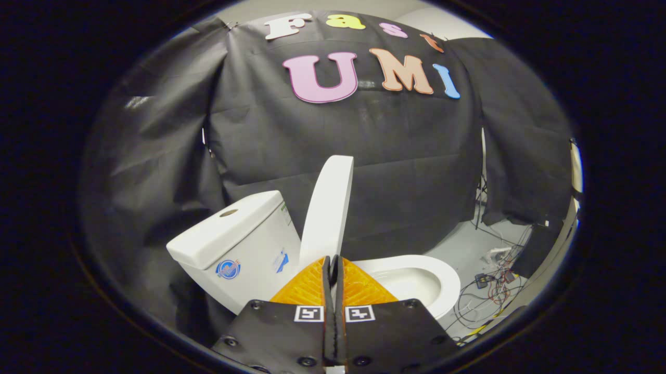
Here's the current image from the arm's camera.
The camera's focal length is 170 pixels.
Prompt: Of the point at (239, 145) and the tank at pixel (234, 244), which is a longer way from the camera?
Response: The more distant is the point at (239, 145).

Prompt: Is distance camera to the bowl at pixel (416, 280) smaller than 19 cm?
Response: No

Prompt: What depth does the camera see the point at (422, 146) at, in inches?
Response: It's 27.2 in away.

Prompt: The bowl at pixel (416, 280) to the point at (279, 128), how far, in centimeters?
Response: My estimate is 73.0 cm.

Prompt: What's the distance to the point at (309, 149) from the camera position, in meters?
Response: The point at (309, 149) sits about 0.626 m away.

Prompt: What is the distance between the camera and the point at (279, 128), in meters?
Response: Approximately 0.585 m.

